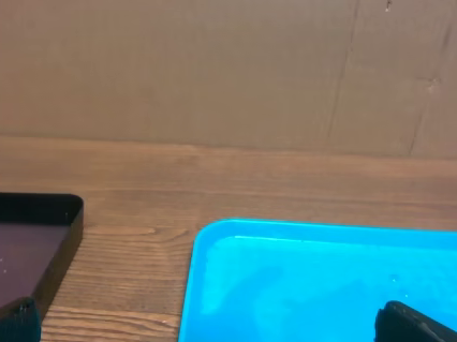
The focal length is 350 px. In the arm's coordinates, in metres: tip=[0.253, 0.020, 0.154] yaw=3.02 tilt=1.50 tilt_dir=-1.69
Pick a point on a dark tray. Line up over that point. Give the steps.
Dark tray: pixel (9, 234)
Where the gripper would land: below the image
Offset right in the image ≈ -0.213 m
Offset up in the image ≈ 0.240 m
Image right, in the arm's axes = (cos(yaw), sin(yaw)) = (cos(3.02), sin(3.02)) = (-0.993, 0.121)
Image up, in the arm's axes = (-sin(yaw), cos(yaw)) = (-0.121, -0.993)
Move = offset right × image right + offset up × image up = -0.213 × (-0.993, 0.121) + 0.240 × (-0.121, -0.993) = (0.182, -0.264) m
Goal = tip + move = (0.253, 0.020) + (0.182, -0.264) = (0.435, -0.244) m
Distance to move = √(0.182² + (-0.264)²) = 0.321 m
Lined up before moving (within 0.02 m)? 0.321 ≥ 0.02, so no
